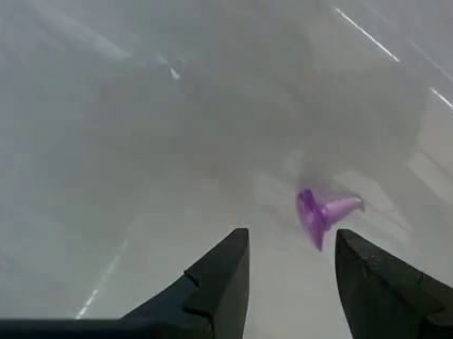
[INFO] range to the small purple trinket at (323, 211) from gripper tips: 0.020 m
